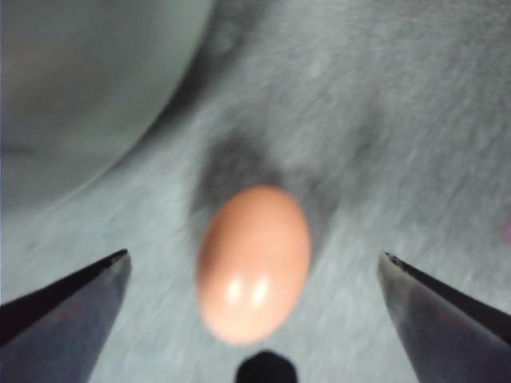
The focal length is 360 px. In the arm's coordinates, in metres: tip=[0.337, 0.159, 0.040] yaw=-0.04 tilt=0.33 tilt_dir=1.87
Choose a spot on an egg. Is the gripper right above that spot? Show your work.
Egg: at (253, 263)
Going straight down, the gripper lands at: (261, 259)
Offset right in the picture ~ -0.002 m
Offset up in the picture ~ 0.000 m
Picture right, in the arm's axes = (cos(yaw), sin(yaw)) = (cos(-0.04), sin(-0.04)) = (0.999, -0.040)
Picture up, in the arm's axes = (-sin(yaw), cos(yaw)) = (0.040, 0.999)
Move = offset right * picture right + offset up * picture up = -0.002 * (0.999, -0.040) + 0.000 * (0.040, 0.999) = (-0.002, 0.000) m
New position = tip + move = (0.337, 0.159) + (-0.002, 0.000) = (0.335, 0.159) m
Distance to move = sqrt((-0.002)**2 + 0.000**2) = 0.002 m
Lined up (within 0.02 m)? 0.002 < 0.02, so yes
